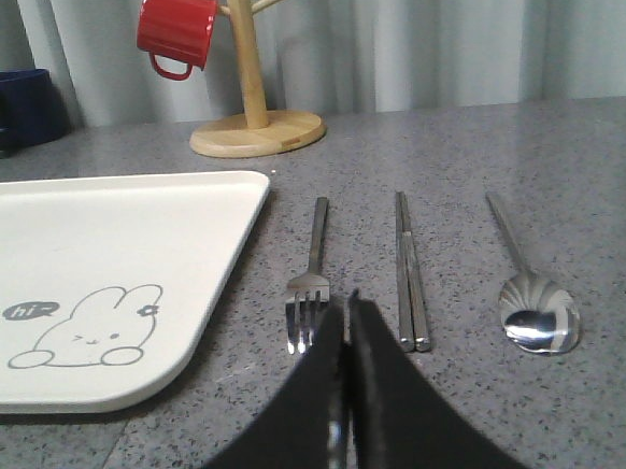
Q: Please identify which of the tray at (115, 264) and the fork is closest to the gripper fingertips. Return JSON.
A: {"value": "fork"}
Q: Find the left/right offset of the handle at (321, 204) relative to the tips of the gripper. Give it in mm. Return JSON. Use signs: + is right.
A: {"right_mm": -20}
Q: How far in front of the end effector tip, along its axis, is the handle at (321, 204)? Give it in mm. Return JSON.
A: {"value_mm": 283}
